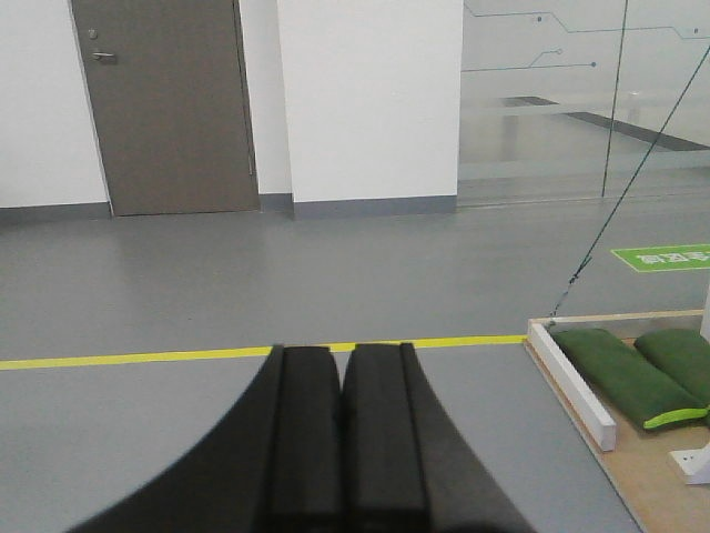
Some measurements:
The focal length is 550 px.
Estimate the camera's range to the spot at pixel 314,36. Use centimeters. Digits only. 289.2
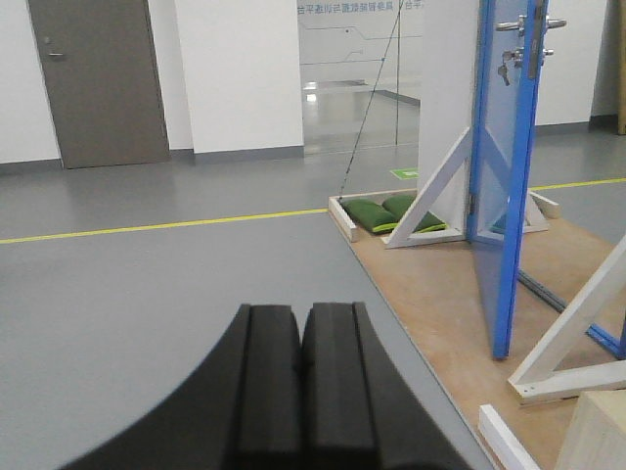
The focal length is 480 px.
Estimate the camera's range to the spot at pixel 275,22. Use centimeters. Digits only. 395.7
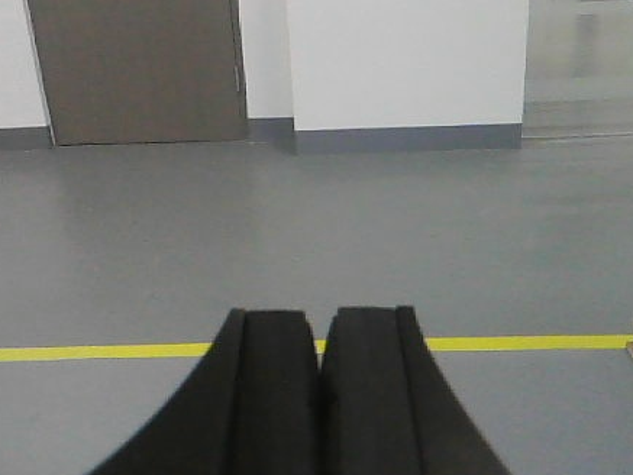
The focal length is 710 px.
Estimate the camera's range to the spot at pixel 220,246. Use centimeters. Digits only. 228.7
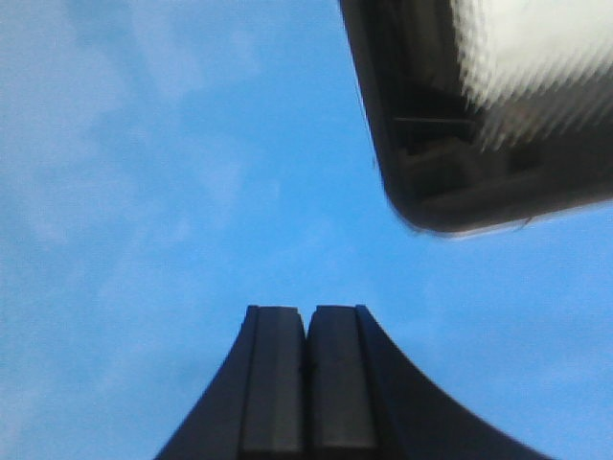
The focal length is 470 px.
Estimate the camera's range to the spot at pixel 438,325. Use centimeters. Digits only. 25.8
